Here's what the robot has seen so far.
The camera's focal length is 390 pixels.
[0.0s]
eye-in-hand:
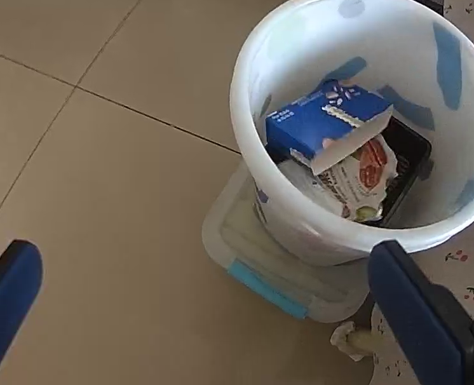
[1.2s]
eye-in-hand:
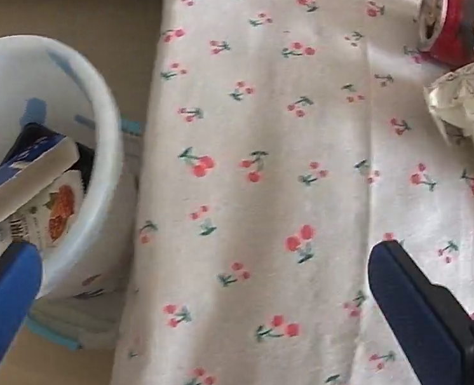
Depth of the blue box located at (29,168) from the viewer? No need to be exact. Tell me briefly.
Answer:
Estimated at 269 mm.
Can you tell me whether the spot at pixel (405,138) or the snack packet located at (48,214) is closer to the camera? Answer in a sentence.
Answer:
The nearer one is the spot at pixel (405,138).
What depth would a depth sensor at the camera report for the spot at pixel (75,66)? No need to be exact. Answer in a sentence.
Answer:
It's 219 mm away.
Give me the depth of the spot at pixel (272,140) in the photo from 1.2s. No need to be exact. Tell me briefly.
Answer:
About 200 mm from the camera.
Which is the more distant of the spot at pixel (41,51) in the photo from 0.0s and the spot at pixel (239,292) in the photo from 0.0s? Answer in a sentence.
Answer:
My answer is the spot at pixel (41,51) in the photo from 0.0s.
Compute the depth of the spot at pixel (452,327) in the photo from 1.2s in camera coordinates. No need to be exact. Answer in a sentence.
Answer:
I'd estimate 70 mm.
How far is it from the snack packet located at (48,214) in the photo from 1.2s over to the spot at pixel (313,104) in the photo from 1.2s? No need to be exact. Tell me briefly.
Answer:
Estimated: 217 mm.
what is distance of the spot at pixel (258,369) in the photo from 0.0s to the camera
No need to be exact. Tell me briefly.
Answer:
Roughly 458 mm.
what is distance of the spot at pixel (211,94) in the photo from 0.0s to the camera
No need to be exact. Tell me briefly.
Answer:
Roughly 572 mm.
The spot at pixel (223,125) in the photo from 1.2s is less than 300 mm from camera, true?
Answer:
yes
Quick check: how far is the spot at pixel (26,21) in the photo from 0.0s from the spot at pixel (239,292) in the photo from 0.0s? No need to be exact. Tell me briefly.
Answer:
About 616 mm.
